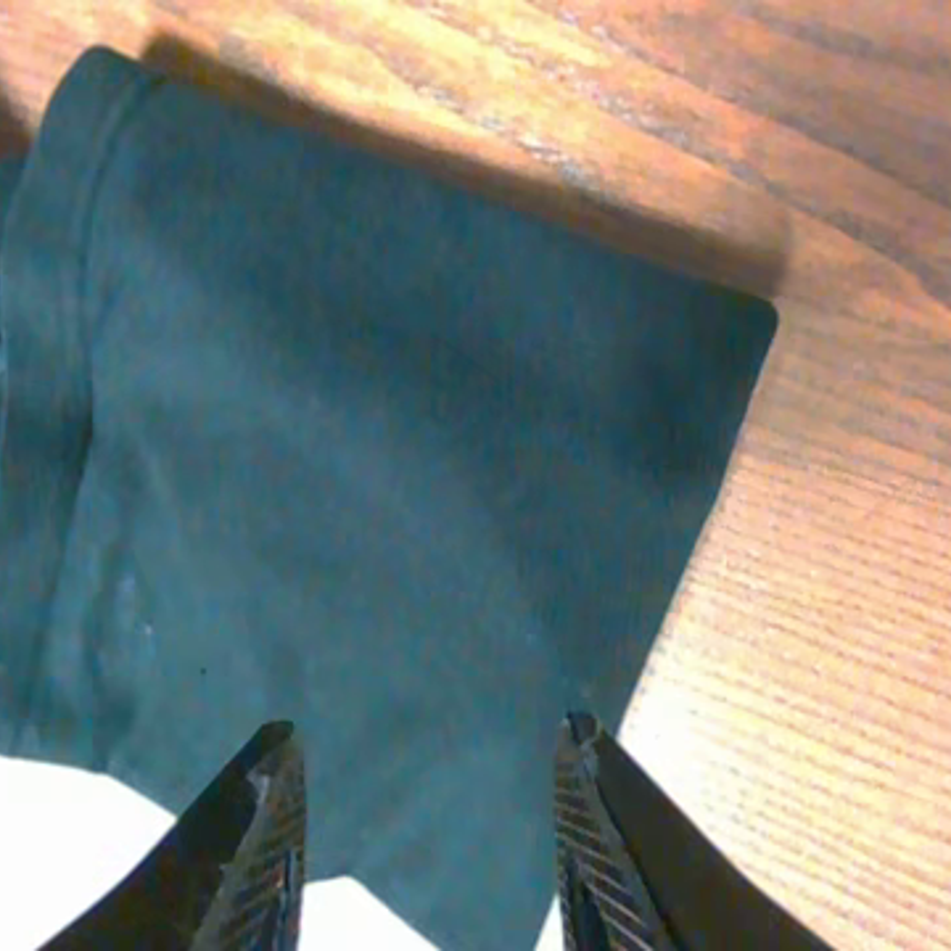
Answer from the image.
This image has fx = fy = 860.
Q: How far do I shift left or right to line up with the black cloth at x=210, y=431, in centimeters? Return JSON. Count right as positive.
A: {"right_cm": -5.3}
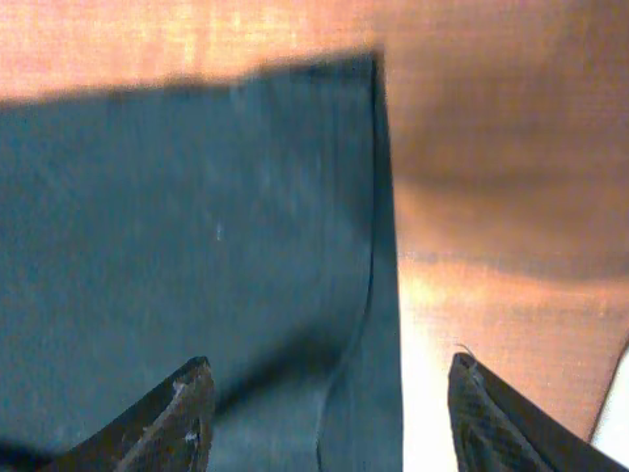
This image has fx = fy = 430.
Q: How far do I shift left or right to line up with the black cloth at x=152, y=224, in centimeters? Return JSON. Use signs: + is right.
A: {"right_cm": -7.5}
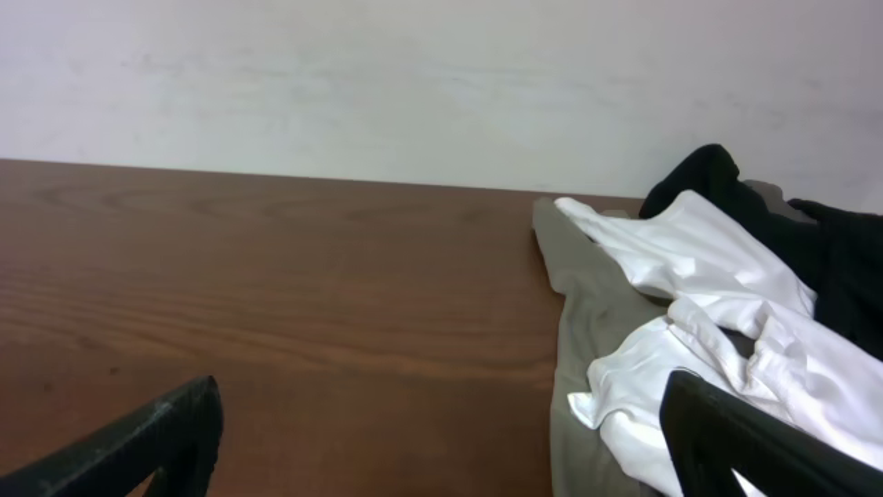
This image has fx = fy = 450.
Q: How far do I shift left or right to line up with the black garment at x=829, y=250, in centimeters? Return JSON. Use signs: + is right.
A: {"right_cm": 33.7}
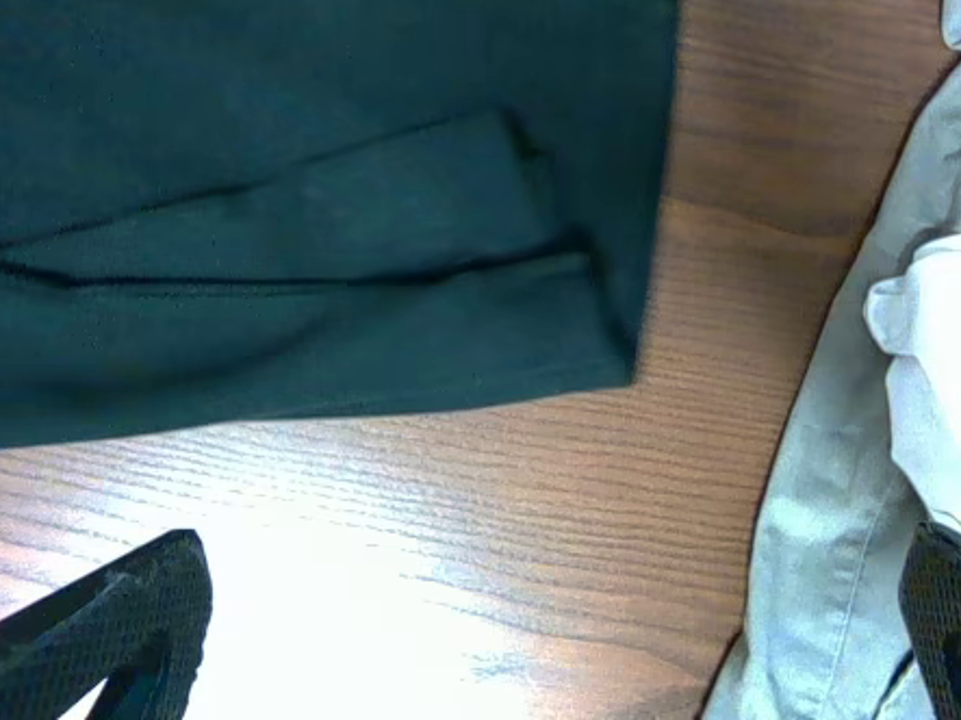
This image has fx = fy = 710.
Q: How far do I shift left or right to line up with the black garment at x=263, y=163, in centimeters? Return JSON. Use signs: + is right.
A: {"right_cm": -11.3}
